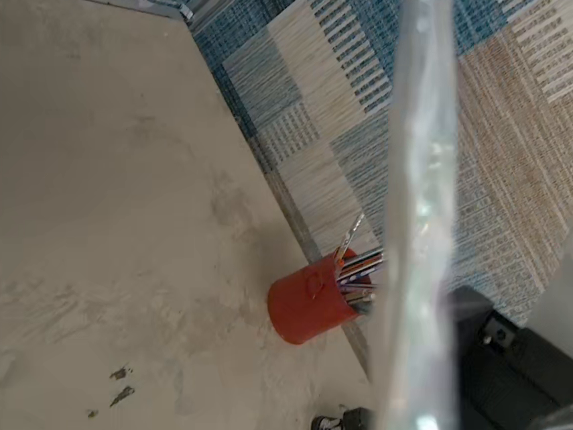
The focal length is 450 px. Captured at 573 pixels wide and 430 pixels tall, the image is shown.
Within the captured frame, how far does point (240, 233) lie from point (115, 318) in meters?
0.218

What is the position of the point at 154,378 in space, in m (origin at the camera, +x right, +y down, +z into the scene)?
(-0.120, 0.149, 0.487)

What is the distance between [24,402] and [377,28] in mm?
579

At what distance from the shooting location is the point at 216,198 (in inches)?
26.11

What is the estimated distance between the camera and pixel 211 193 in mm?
658

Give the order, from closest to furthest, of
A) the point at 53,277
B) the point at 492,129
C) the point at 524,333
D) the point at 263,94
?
the point at 524,333, the point at 53,277, the point at 492,129, the point at 263,94

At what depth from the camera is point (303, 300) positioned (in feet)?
1.953

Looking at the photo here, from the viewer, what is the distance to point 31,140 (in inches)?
19.71

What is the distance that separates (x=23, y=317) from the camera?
42.7 cm

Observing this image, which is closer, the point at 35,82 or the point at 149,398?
the point at 149,398

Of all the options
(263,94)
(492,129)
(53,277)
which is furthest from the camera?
(263,94)

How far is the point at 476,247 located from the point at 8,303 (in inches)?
21.91

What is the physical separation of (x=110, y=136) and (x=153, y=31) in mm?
217

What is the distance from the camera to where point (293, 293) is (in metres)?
0.606

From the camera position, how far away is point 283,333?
626 mm

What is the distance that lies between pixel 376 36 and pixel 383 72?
51 millimetres

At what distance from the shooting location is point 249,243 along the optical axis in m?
0.675

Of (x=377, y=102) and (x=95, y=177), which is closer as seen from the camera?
(x=95, y=177)

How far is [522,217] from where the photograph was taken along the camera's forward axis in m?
0.609

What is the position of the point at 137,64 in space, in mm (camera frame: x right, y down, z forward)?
(-189, -190, 659)

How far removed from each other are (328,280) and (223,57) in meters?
0.423

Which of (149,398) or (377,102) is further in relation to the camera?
(377,102)

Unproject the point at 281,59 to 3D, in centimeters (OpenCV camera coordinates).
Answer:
(-0.1, -23.9, 75.0)
